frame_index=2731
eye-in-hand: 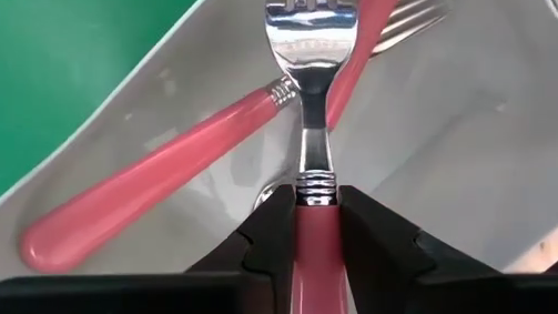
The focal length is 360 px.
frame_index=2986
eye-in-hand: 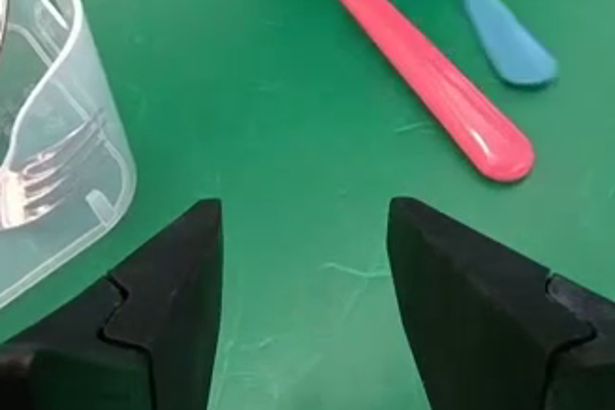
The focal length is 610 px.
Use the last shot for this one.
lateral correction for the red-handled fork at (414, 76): right
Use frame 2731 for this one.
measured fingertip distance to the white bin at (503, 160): 131 mm
